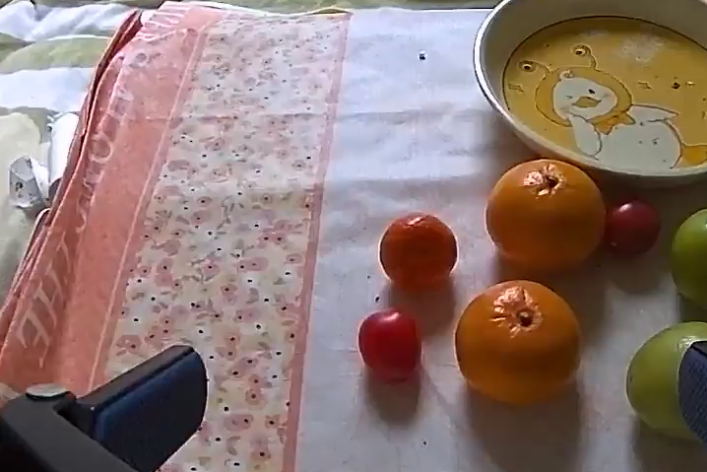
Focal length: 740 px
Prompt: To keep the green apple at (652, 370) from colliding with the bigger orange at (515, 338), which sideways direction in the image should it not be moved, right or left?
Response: left

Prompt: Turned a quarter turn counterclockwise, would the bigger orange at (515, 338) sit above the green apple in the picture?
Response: no

